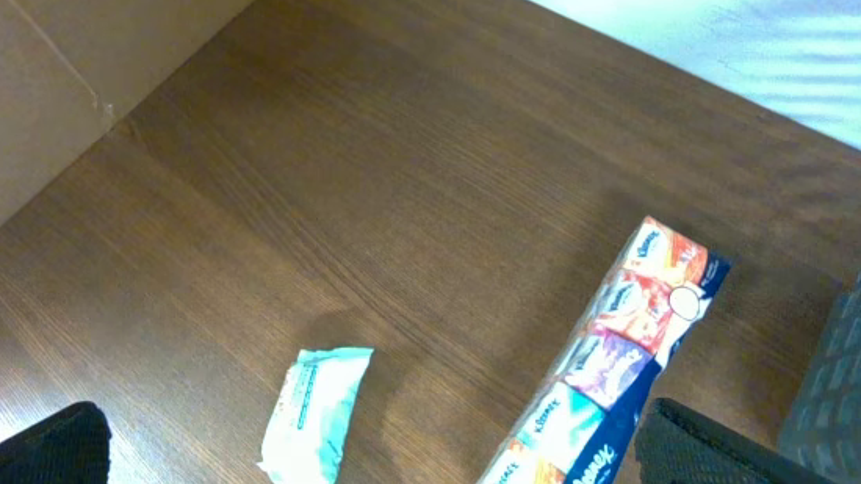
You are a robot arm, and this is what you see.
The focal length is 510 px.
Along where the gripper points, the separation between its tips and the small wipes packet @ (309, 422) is 21.9 centimeters.
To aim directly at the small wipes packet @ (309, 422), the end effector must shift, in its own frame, down.
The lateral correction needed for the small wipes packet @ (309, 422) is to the left.
